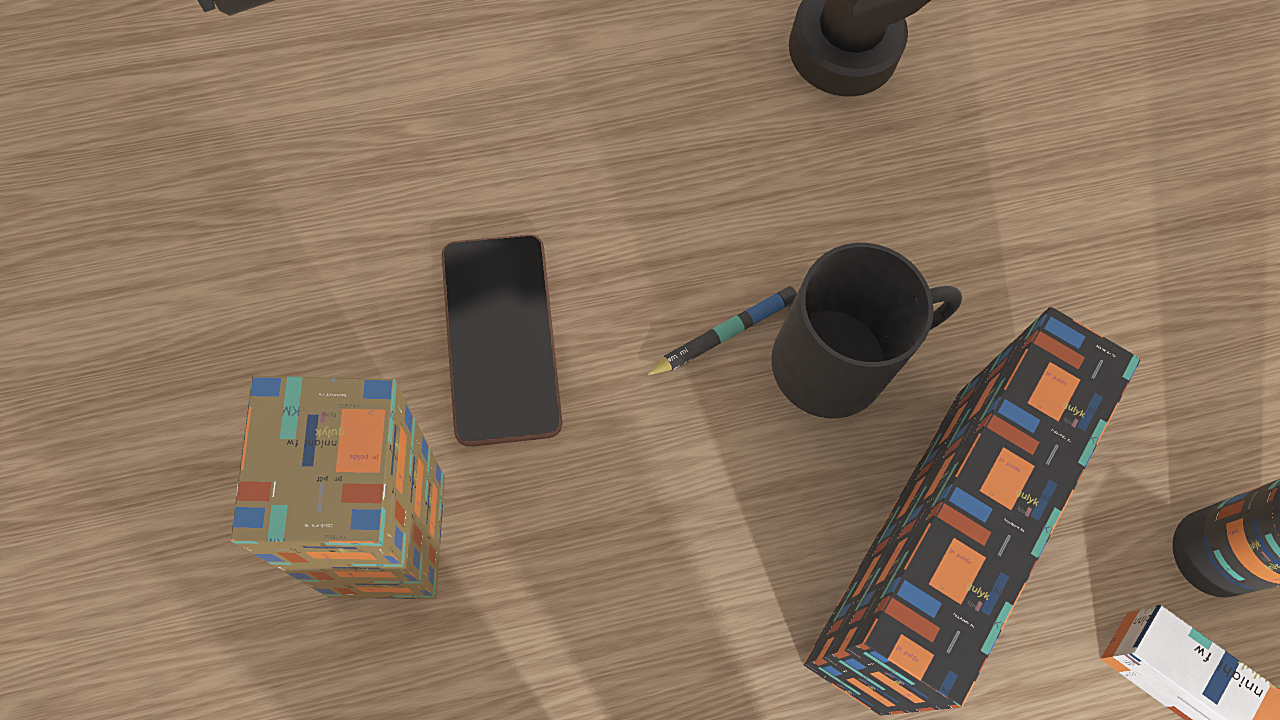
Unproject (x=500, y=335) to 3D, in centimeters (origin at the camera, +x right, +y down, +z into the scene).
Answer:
(-9.7, -1.7, 76.6)

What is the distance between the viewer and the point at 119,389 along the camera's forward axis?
74.9 cm

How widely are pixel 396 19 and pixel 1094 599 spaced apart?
66.2cm

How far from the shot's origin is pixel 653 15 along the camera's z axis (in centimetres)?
87.0

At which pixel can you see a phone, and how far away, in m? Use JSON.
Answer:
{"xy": [500, 341], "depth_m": 0.765}

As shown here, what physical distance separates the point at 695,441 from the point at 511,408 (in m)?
0.128

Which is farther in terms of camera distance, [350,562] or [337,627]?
[337,627]

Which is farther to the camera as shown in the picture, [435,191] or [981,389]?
[435,191]

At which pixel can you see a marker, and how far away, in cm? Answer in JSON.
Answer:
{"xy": [725, 330], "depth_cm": 77.1}

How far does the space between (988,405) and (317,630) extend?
0.436 m

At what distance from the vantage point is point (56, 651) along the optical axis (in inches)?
27.21

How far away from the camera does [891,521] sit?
0.714m

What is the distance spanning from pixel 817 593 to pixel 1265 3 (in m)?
0.622

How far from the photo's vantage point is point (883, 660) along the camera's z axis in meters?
0.563

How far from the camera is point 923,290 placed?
683 mm

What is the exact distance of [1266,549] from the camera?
65.0 centimetres

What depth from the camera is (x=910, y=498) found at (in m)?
0.695

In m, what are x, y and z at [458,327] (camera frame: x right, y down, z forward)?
(-0.126, -0.023, 0.767)

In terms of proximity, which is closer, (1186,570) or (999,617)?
(999,617)
